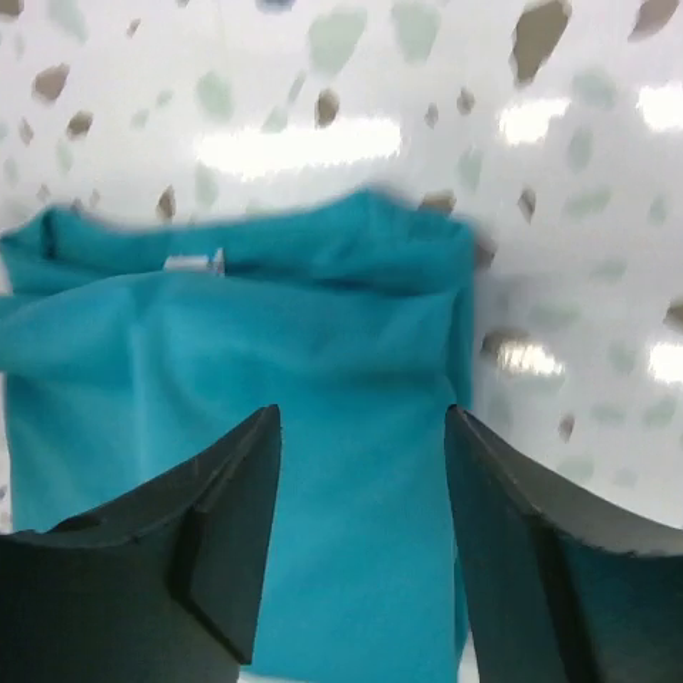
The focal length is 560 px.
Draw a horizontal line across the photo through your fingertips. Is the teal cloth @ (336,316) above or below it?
Above
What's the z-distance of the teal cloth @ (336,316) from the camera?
About 0.196m
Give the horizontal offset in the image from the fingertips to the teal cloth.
0.009m to the left
